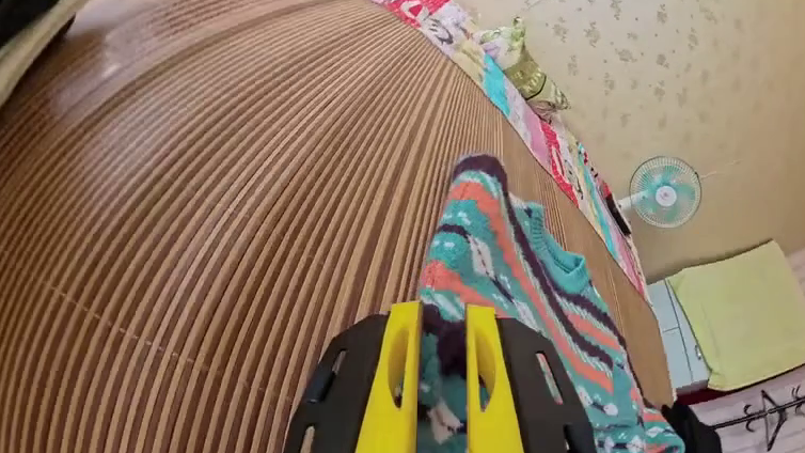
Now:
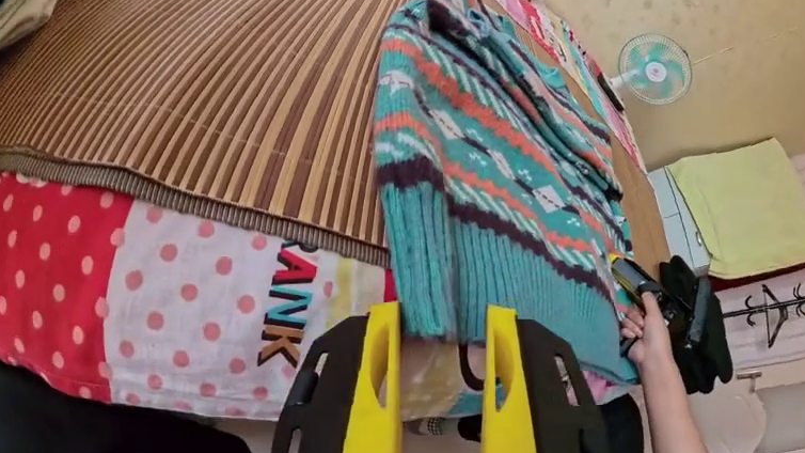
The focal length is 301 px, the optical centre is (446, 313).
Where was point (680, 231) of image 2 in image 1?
[679, 346]
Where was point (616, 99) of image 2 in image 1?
[624, 223]
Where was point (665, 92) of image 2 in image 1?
[673, 216]
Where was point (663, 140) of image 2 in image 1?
[666, 254]
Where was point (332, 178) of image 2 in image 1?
out of view
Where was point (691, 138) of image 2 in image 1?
[692, 250]
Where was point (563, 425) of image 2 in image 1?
on the gripper
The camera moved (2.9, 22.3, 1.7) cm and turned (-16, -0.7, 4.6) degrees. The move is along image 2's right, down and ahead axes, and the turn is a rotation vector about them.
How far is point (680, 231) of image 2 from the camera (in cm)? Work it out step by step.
Same point in image 1: (679, 346)
Lens distortion: too large to triangulate
Depth by eye ~ 201.9 cm
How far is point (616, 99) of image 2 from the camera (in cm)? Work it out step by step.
Same point in image 1: (624, 223)
Lens distortion: too large to triangulate
Depth by eye ~ 136.7 cm
